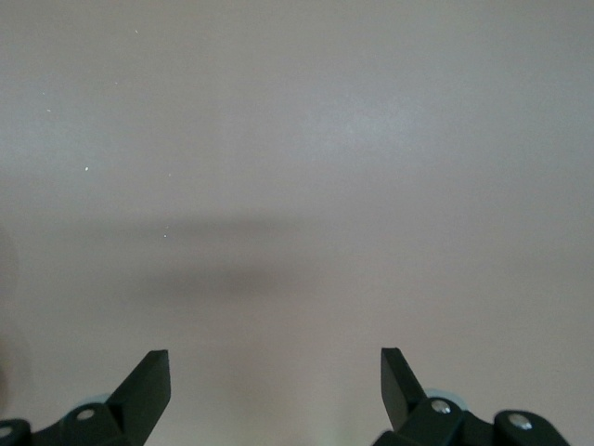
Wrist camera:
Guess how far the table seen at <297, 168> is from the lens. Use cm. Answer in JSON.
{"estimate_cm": 55.2}
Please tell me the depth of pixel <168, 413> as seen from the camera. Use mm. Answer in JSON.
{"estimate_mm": 624}
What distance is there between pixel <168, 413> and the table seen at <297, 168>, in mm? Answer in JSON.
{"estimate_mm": 480}
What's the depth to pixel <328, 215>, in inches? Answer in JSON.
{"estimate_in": 22.2}
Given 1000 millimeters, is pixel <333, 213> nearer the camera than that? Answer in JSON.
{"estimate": true}
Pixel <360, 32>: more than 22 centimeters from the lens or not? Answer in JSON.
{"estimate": true}
